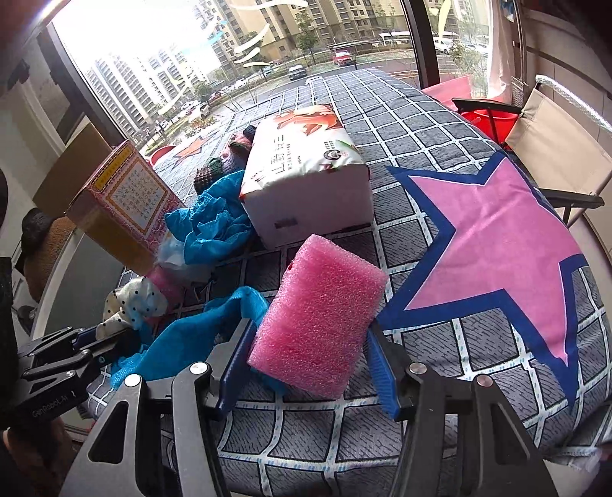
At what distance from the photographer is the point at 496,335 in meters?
0.104

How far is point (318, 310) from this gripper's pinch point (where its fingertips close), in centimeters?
3.1

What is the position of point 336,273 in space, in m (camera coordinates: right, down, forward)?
(0.013, 0.006, 0.110)

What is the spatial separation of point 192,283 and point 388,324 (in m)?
0.186

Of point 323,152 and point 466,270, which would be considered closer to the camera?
point 466,270

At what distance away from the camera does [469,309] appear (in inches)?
4.79

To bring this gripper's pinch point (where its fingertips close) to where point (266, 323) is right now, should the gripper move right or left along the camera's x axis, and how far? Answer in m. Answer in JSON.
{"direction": "left", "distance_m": 0.020}

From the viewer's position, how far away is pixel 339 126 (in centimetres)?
18.0

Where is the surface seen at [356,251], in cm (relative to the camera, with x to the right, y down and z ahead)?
(3.7, -0.8, 17.8)

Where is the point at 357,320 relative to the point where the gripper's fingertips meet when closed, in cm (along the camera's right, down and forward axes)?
(2.1, -1.0, -2.5)

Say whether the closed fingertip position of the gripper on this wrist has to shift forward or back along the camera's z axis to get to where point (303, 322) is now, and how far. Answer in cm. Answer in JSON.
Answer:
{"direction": "back", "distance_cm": 3.0}

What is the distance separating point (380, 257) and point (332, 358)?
9.5 cm

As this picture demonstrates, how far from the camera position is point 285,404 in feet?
0.422

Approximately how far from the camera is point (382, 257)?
168 millimetres

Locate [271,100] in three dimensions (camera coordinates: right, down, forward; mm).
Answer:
(-100, -441, 531)

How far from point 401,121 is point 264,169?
21.4 centimetres

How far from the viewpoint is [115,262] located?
300mm

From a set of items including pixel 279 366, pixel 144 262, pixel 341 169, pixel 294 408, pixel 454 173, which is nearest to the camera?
pixel 279 366

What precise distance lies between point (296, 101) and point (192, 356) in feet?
1.769

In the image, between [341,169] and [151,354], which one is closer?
[151,354]

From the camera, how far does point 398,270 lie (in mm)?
157

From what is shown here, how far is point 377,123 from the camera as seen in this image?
0.274 metres

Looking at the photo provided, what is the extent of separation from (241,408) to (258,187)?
0.155 metres

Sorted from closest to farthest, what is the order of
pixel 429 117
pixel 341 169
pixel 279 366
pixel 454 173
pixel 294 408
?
pixel 279 366
pixel 294 408
pixel 341 169
pixel 454 173
pixel 429 117

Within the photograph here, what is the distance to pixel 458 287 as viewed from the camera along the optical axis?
132 mm

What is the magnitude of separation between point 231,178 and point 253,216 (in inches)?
1.68
